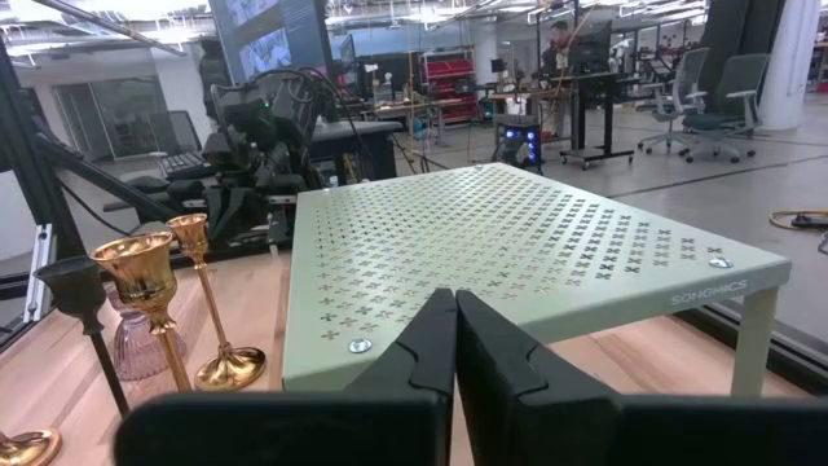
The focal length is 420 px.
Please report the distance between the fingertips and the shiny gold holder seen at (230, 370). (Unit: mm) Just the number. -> 366
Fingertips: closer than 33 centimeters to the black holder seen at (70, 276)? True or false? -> True.
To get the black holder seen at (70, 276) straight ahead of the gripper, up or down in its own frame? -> down
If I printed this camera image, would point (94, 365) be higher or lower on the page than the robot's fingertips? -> Lower.
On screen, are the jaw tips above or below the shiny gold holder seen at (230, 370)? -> Above.
